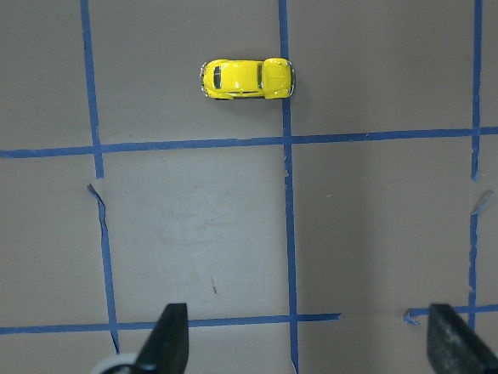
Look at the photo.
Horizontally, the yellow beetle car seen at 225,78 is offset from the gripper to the left.
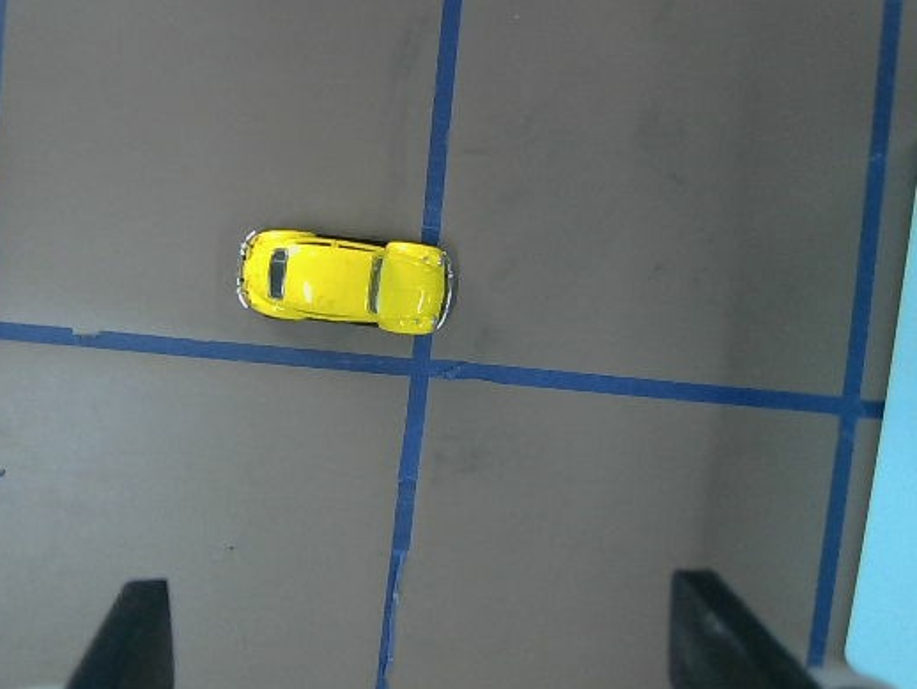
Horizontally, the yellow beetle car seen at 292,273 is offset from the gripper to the left.
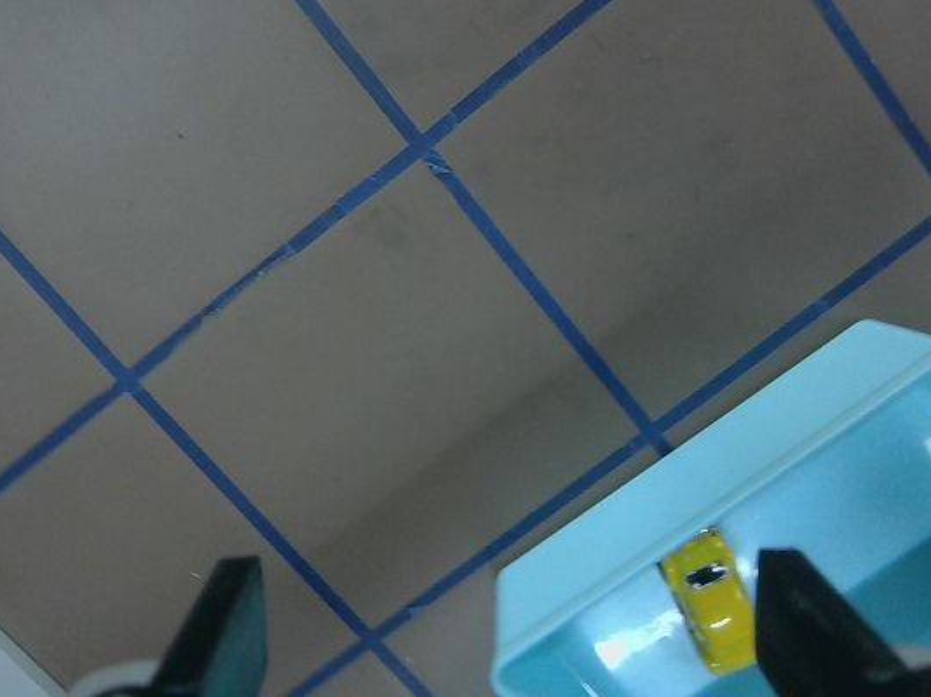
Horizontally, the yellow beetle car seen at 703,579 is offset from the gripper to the right.
